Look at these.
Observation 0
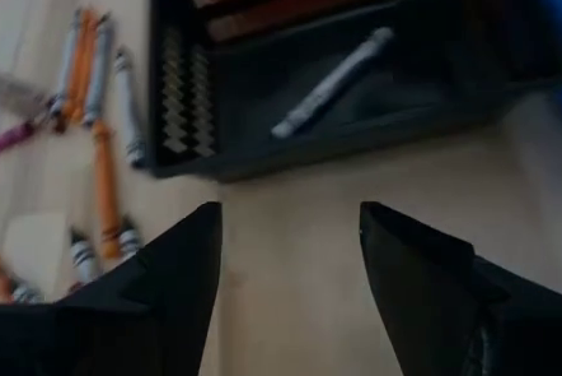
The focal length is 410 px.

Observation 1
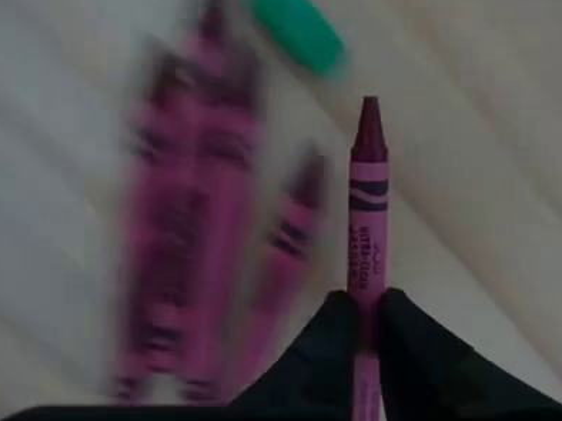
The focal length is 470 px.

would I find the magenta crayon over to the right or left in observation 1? right
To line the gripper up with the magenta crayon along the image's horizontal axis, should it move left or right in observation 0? left
